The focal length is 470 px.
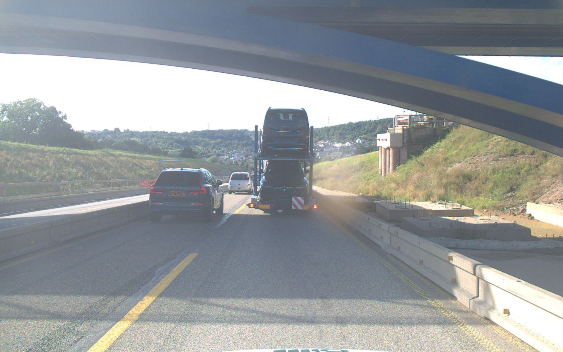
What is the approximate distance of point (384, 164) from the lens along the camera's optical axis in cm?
4888

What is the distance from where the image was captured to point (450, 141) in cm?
3942

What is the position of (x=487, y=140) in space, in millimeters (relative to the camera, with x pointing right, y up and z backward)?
(14030, 2154, -32983)

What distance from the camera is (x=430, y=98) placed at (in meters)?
19.4

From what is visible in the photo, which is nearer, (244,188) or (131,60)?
(131,60)

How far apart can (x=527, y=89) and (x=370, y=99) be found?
7677 millimetres

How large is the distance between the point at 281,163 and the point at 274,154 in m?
0.48

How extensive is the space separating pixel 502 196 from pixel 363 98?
34.7 feet

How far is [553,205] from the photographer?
20574 millimetres

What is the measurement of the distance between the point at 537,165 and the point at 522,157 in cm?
119

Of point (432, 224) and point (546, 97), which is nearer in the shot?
point (546, 97)

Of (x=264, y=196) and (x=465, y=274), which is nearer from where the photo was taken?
(x=465, y=274)

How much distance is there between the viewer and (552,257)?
890 centimetres

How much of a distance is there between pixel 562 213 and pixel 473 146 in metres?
14.8

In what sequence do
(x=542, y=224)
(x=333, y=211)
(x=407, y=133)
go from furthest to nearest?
(x=407, y=133) → (x=542, y=224) → (x=333, y=211)

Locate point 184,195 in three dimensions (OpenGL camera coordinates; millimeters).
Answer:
(-2887, -609, -13422)

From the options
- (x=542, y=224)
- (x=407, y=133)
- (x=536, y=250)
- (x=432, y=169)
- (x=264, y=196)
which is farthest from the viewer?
(x=407, y=133)

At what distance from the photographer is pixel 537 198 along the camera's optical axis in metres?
24.5

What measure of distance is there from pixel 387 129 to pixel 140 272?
44.6 meters

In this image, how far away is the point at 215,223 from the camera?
14028 millimetres

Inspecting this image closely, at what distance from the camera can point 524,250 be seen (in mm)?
9645

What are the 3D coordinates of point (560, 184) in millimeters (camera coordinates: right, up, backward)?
(13953, -562, -24070)

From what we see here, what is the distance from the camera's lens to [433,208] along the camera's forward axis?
21.8 metres
